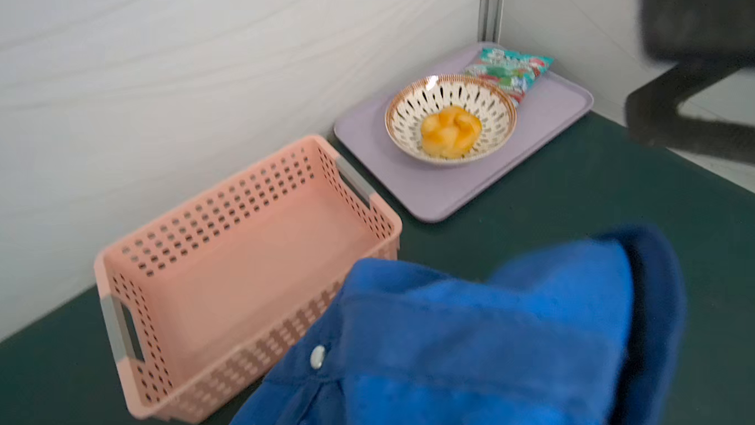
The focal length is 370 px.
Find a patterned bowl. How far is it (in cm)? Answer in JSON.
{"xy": [408, 118], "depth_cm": 60.8}
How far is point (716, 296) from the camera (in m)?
0.415
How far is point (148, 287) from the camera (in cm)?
46.1
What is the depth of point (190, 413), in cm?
35.5
